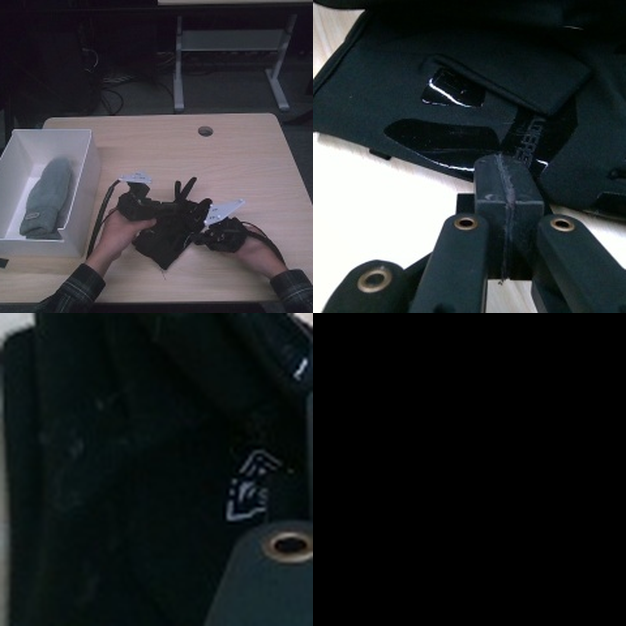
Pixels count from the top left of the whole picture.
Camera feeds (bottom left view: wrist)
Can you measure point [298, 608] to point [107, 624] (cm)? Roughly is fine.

7

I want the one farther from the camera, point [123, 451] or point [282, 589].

point [123, 451]

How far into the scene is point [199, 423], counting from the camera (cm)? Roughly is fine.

16

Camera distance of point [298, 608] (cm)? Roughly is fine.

6

